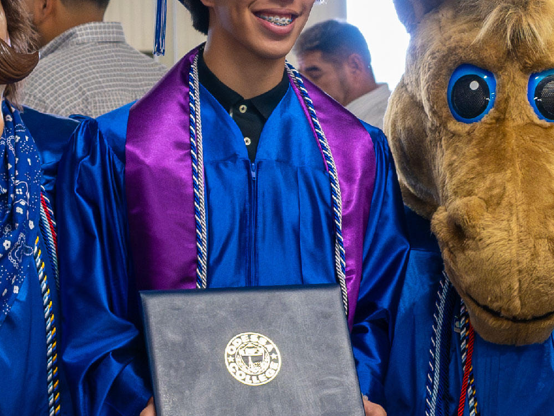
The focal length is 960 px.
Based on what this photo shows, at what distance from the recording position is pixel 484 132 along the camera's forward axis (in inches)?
66.4

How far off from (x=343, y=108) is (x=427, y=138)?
0.24 m

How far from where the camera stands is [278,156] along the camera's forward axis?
6.11ft

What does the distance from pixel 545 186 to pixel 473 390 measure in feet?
1.35

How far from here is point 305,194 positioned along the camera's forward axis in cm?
185

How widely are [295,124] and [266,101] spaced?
0.08 m

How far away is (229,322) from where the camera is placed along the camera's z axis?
5.26 feet

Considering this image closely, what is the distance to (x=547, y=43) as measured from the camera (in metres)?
1.67

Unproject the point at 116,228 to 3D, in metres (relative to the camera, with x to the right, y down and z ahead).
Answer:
(-0.31, 0.04, 1.83)

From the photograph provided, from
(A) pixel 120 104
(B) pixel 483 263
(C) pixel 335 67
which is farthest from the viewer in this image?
(C) pixel 335 67

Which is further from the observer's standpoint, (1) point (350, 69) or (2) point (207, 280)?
(1) point (350, 69)

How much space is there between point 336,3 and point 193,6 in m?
8.26

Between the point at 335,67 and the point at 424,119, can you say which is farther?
the point at 335,67

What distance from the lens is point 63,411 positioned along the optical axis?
1.83 metres

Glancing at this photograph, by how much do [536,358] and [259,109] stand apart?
0.70 metres

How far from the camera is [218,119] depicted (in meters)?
1.88

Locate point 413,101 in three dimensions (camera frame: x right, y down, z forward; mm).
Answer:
(262, -206, 1860)

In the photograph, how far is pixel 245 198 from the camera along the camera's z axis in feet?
5.97

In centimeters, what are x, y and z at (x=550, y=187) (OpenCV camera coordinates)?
(45, -4, 162)

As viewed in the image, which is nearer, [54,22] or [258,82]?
[258,82]

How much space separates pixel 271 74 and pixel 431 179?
0.38 meters

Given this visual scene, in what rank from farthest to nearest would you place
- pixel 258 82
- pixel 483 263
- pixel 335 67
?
1. pixel 335 67
2. pixel 258 82
3. pixel 483 263

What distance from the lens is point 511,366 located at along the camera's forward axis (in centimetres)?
178
